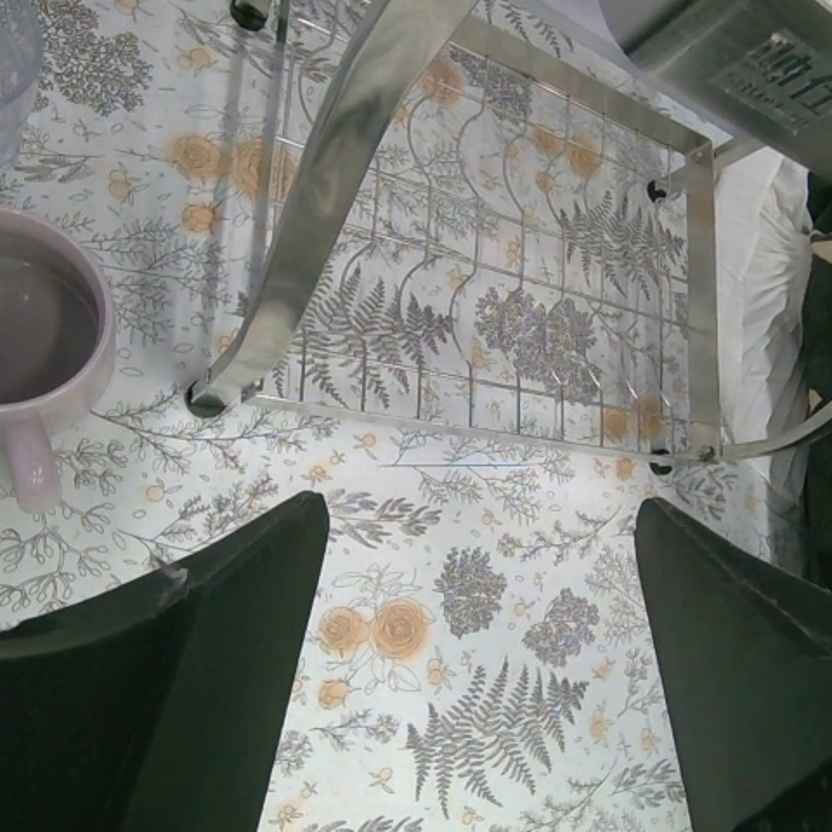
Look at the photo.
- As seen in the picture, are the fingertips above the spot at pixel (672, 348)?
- no
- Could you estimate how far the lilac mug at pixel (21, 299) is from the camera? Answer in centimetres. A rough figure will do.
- 35 centimeters
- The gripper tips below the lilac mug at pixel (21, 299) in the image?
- yes
